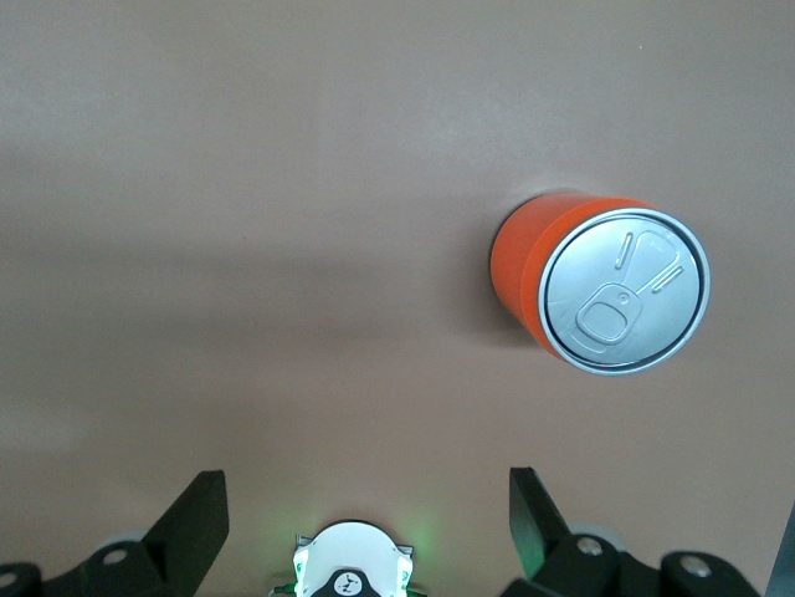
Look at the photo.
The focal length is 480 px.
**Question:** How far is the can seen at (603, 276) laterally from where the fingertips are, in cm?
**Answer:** From here, 21cm right.

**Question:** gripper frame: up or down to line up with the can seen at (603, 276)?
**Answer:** It's up.

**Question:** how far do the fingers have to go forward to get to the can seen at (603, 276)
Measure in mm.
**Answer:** Estimated 295mm.

